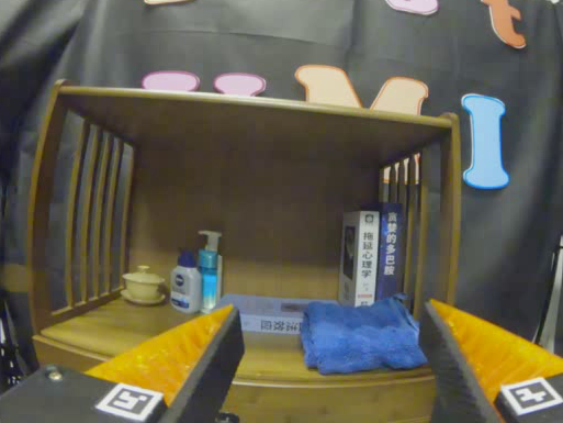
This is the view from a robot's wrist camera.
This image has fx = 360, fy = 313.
From where the picture was taken, the small lidded cup at pixel (x=144, y=282) is about 65 centimetres away.
From where the picture was taken, the flat book at pixel (x=271, y=311) is about 64 centimetres away.
From where the picture was taken, the surface at (x=286, y=12) is about 91 centimetres away.
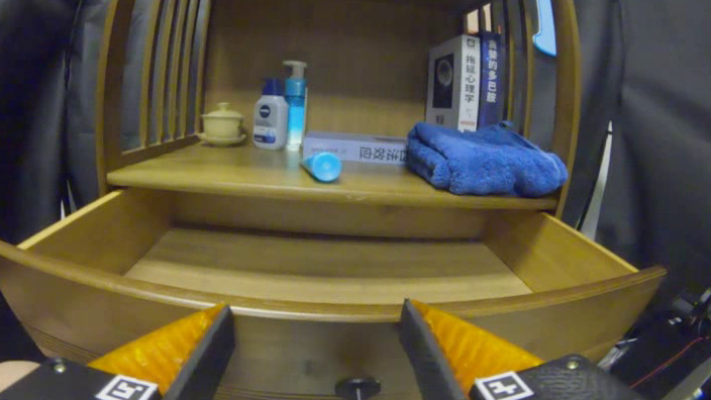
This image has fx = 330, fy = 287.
From where the picture was taken, the folded blue towel at pixel (x=483, y=160) is about 33 centimetres away.
From where the picture was taken, the flat box at pixel (x=356, y=145) is about 50 centimetres away.
From where the picture was taken, the wooden drawer at pixel (x=72, y=284) is about 13 centimetres away.
